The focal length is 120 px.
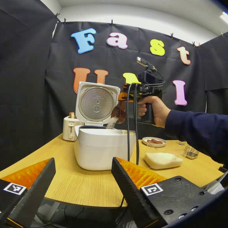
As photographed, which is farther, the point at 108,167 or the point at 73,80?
the point at 73,80

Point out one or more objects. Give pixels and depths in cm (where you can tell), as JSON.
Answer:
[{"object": "dark sleeve", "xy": [211, 131]}, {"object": "wooden table", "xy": [81, 184], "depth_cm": 30.9}]

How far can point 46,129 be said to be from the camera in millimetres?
979

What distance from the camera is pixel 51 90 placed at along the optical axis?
0.95 meters

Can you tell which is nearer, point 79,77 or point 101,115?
point 101,115

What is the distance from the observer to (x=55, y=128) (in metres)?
1.00

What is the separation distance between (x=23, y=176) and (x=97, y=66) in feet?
3.72

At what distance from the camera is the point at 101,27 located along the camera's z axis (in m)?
1.03

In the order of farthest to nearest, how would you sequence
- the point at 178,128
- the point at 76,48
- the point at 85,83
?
the point at 76,48 → the point at 85,83 → the point at 178,128

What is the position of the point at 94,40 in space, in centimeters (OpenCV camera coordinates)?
(-16.2, -85.4, 103.2)

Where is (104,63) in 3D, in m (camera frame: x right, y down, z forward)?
(-0.076, -0.536, 1.063)

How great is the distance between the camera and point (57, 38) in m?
0.91

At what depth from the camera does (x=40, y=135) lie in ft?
3.10

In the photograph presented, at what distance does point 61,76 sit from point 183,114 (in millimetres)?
996

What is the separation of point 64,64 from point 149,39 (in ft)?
3.25

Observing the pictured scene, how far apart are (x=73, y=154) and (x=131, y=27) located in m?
1.53

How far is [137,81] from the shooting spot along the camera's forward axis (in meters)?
1.10

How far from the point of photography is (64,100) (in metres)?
0.99
